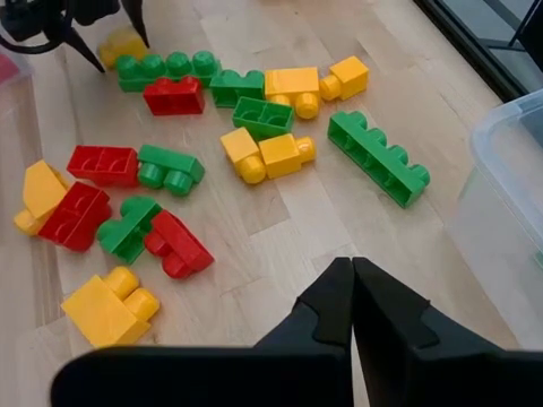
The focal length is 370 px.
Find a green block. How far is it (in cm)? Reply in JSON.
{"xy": [403, 180], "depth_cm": 36.8}
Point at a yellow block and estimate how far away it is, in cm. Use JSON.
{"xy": [111, 306], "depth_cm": 31.8}
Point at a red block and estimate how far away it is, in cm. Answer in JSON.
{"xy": [172, 243], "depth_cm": 34.2}
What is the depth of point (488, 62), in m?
0.46
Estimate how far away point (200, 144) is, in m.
0.43
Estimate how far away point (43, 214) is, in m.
0.36
